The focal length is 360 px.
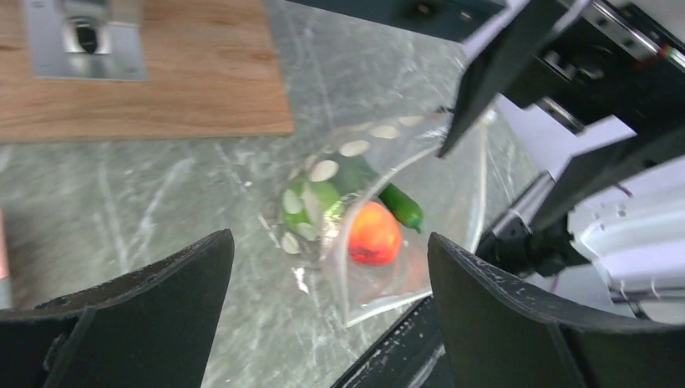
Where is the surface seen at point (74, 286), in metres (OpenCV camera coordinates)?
(-0.247, 0.085, 0.329)

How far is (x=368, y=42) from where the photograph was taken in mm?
639

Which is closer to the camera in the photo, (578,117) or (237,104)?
(578,117)

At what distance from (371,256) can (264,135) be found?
0.207 metres

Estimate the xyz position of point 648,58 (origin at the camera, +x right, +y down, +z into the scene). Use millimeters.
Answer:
(174, -77, 202)

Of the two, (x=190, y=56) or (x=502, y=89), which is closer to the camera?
(x=502, y=89)

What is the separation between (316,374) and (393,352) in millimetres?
111

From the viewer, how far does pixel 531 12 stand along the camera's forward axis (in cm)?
20.3

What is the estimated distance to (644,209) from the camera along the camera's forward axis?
1.383 feet

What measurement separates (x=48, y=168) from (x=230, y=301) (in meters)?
0.221

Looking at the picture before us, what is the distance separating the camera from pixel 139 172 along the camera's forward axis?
387mm

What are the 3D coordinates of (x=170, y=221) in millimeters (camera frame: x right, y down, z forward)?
(-185, 29, 387)

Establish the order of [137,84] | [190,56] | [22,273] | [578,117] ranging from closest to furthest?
[578,117] < [22,273] < [137,84] < [190,56]

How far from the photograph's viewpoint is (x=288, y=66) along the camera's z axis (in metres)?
0.534

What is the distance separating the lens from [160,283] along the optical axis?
0.297ft

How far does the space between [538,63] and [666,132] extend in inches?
3.38

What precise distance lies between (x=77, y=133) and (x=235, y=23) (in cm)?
25.0

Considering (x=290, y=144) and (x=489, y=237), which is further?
(x=489, y=237)

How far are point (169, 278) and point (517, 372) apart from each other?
8.5cm

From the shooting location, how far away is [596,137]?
0.701m

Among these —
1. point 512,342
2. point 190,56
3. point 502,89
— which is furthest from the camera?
point 190,56

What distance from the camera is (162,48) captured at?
1.413 ft

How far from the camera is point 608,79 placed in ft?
0.744
